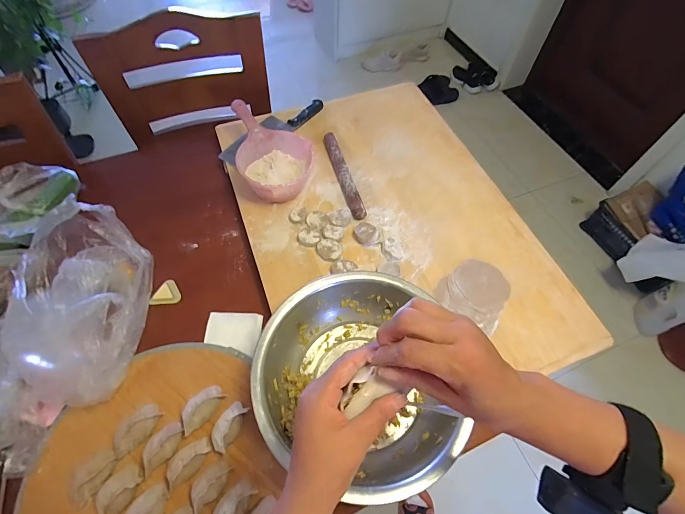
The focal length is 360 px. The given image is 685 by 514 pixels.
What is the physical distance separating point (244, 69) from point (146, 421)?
0.883 meters

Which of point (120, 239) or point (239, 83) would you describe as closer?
point (120, 239)

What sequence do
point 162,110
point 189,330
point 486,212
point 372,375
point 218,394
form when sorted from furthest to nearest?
point 162,110
point 486,212
point 189,330
point 218,394
point 372,375

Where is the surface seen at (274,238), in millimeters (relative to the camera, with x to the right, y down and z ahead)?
(-136, -37, 712)

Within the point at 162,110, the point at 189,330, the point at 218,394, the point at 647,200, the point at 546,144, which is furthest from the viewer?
the point at 546,144

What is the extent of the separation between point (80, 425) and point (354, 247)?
1.764 feet

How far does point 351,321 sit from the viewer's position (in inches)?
24.52

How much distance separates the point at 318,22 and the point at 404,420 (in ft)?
7.888

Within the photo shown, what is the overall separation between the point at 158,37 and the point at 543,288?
3.516 feet

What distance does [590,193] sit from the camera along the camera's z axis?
1.781 m

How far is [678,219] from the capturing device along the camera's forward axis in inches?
54.79

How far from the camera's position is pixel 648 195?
61.25 inches

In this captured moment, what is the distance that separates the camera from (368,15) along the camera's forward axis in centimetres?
218.7

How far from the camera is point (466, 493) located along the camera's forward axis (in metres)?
1.211

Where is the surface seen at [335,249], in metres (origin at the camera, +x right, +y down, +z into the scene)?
(-0.013, -0.014, 0.689)

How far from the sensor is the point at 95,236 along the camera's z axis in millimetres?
671

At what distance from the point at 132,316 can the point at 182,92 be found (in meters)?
0.698

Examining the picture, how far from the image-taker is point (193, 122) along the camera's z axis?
106.8 centimetres

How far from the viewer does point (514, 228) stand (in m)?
0.729

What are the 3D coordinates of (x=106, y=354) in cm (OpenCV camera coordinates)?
(-36.5, 15.1, 55.2)

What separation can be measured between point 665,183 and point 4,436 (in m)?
2.294

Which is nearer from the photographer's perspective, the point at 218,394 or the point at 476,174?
the point at 218,394
